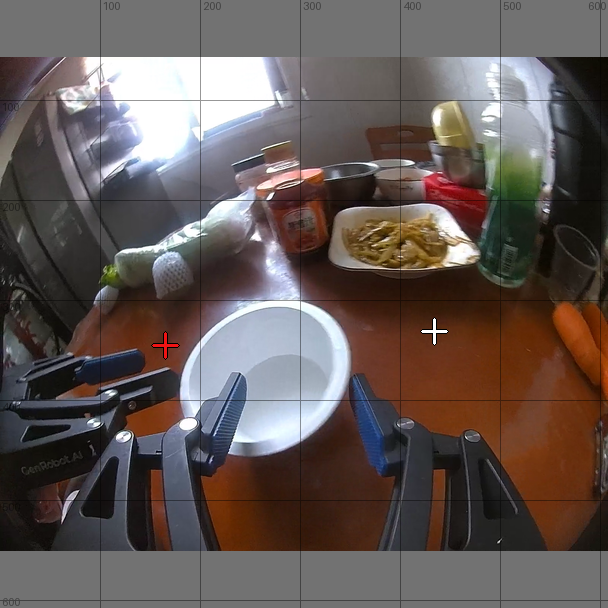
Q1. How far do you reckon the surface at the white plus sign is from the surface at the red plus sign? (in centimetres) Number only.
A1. 29.0

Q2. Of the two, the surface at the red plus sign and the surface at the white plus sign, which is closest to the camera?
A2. surface at the white plus sign

